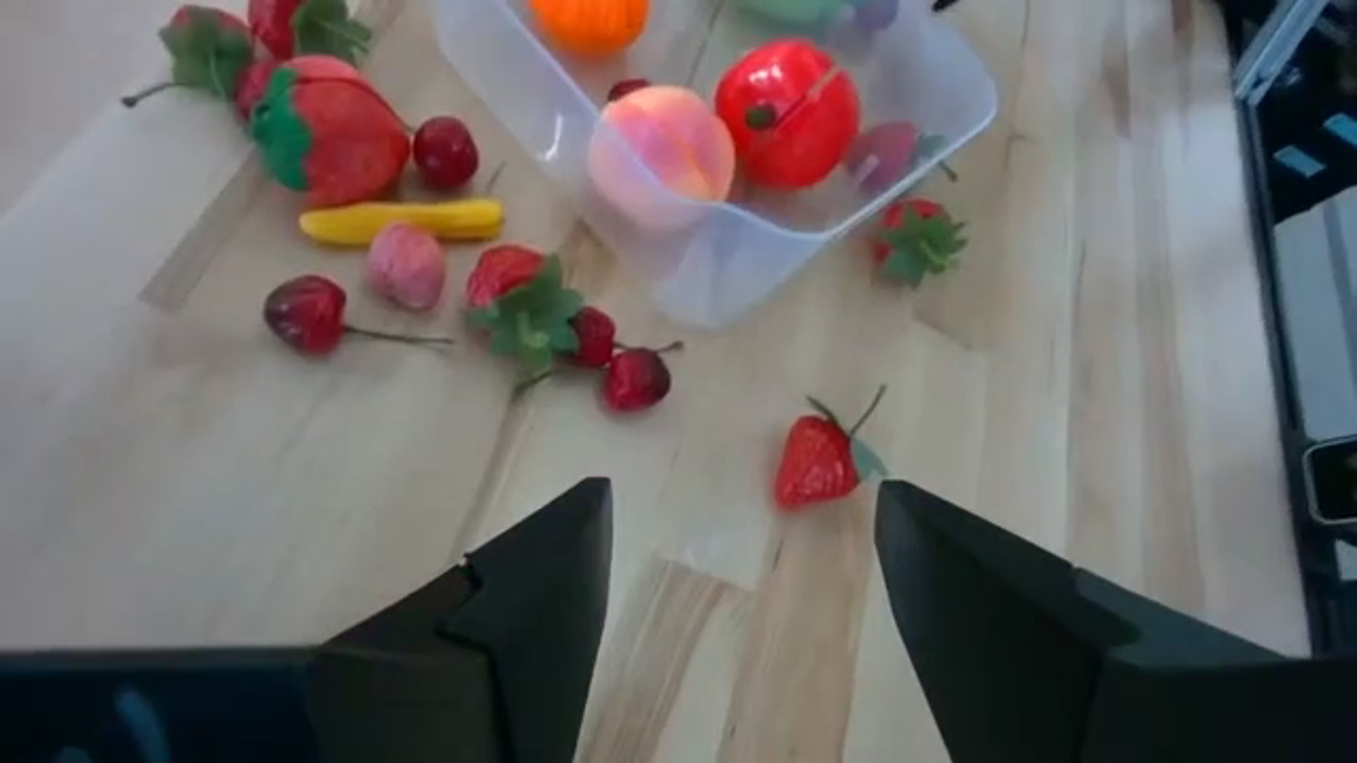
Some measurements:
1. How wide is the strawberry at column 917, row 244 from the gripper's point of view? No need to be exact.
3 centimetres
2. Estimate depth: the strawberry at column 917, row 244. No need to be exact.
30 centimetres
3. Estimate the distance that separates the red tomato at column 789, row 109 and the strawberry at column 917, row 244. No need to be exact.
8 centimetres
